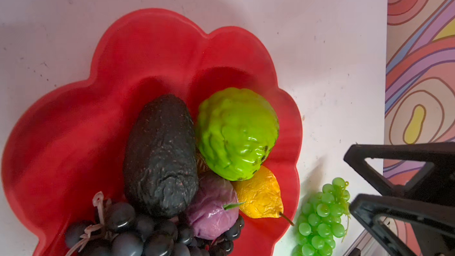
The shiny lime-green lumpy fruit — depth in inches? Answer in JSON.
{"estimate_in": 6.8}
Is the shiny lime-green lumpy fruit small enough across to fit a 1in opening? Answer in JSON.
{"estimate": false}
